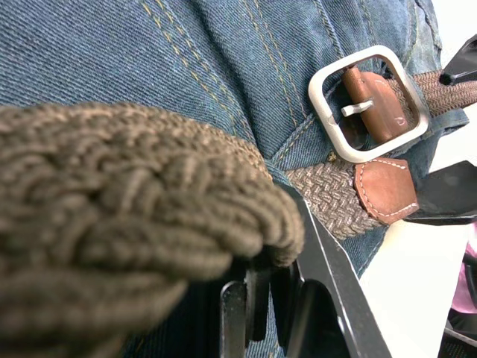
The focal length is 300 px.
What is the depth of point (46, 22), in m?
0.070
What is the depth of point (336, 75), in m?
0.117
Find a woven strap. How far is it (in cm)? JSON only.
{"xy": [325, 183], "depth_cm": 11.1}
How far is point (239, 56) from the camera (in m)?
0.098
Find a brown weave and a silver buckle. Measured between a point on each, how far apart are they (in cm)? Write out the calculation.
Brown weave: at (130, 203), depth ≈ 5.4 cm
Silver buckle: at (353, 156), depth ≈ 11.5 cm
Difference in the image plane ≈ 6.7 cm
Depth difference = 11.5 - 5.4 = 6.1 cm
Total distance = √(difference in the image plane² + depth difference²) = √(6.7² + 6.1²) = 9.1 cm
